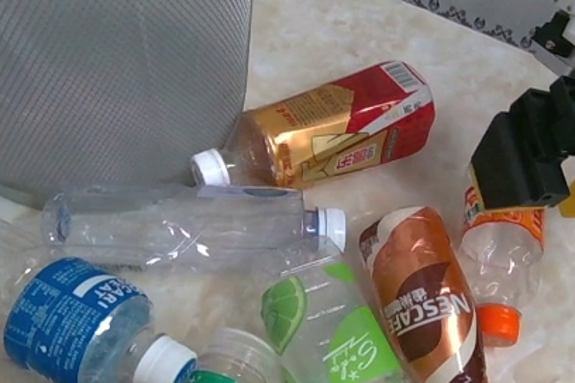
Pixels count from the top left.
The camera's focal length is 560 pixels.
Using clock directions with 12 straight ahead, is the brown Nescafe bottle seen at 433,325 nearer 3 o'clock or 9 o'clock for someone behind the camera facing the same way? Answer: 3 o'clock
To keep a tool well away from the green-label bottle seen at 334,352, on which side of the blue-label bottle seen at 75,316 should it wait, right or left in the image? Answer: Left
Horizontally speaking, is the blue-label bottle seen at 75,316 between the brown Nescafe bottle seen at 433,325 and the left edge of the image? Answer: Yes
